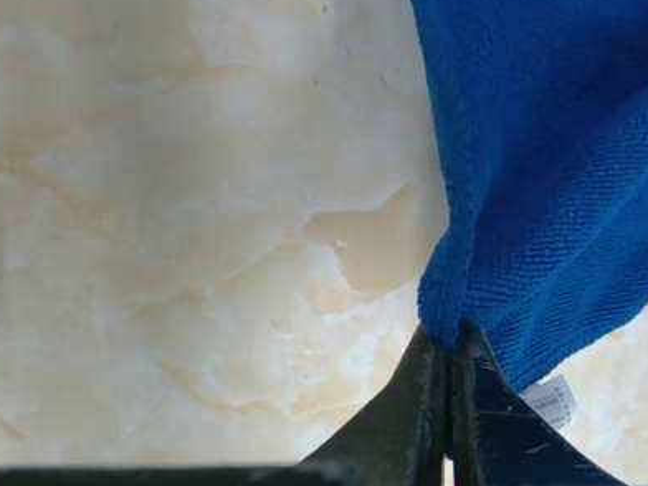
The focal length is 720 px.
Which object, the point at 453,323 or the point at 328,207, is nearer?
the point at 453,323

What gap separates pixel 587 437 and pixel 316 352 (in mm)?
95

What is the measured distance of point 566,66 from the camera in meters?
0.180

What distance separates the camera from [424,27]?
0.179 meters

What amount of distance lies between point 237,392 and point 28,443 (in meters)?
0.057

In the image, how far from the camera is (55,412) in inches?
8.25

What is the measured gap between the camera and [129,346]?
204 millimetres

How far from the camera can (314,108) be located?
185 millimetres

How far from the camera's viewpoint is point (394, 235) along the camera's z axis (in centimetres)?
19.7

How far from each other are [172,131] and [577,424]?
0.497ft

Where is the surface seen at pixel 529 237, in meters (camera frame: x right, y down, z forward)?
(0.046, -0.001, 0.156)

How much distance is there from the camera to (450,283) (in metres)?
0.145

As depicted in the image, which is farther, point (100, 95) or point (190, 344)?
point (190, 344)

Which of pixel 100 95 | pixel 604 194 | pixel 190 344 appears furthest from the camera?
pixel 190 344

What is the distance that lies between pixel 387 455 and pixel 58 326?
0.141 metres

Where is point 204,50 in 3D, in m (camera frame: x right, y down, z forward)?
(-0.028, -0.046, 0.180)

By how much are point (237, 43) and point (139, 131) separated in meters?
0.032

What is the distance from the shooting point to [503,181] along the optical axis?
6.92 inches

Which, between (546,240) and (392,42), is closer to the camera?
(546,240)

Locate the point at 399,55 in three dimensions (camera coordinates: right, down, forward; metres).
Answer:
(0.020, -0.048, 0.182)

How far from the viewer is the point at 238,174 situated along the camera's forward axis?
190 mm

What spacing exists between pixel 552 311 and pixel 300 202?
73 millimetres

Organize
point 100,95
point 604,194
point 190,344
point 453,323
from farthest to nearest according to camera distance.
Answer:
point 190,344
point 100,95
point 604,194
point 453,323
